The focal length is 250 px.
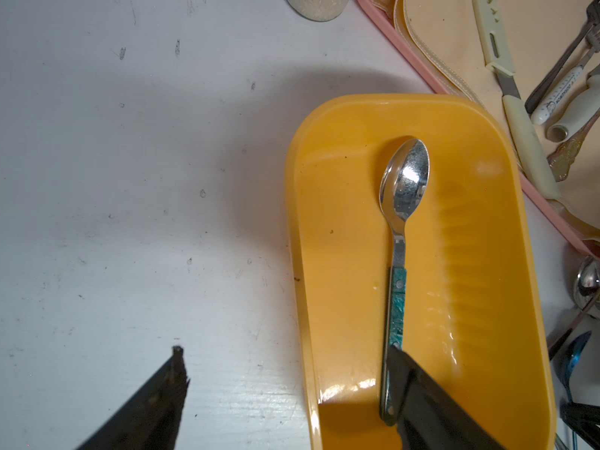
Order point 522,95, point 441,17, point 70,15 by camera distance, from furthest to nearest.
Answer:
1. point 522,95
2. point 441,17
3. point 70,15

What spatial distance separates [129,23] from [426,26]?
26.0cm

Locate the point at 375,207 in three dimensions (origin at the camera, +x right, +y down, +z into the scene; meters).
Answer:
(0.064, -0.014, 0.222)

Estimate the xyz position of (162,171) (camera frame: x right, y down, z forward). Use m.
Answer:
(-0.104, -0.038, 0.183)

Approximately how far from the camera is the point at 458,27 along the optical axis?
0.830 ft

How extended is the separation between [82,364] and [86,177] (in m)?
0.120

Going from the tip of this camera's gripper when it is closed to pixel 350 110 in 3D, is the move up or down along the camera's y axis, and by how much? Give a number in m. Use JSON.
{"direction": "up", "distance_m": 0.116}

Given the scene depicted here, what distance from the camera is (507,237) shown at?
0.187 metres

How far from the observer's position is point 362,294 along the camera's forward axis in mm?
215

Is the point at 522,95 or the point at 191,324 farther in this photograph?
the point at 522,95

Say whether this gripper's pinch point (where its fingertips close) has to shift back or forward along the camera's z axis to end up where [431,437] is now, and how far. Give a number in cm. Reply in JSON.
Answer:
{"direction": "back", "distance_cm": 2.3}

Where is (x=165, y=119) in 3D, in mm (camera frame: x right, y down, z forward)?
(-103, -76, 185)

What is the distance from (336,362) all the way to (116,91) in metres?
0.260

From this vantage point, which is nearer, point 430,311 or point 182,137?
point 182,137

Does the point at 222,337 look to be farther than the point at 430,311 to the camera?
No

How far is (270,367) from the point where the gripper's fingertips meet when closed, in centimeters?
11.5

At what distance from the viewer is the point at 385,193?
213 millimetres

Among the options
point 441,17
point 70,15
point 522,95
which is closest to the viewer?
point 70,15

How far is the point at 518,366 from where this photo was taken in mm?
187

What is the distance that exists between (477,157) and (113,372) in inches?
11.87

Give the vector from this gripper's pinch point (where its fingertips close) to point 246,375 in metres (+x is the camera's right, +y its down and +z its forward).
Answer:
(-0.035, 0.058, 0.095)

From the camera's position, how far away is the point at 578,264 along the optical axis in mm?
282

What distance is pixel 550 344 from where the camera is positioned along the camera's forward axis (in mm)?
267

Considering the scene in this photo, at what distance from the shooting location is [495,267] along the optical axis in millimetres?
195

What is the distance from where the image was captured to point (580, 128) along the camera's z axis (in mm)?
277

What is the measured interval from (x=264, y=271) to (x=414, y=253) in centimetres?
13.2

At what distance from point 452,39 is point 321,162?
0.181 m
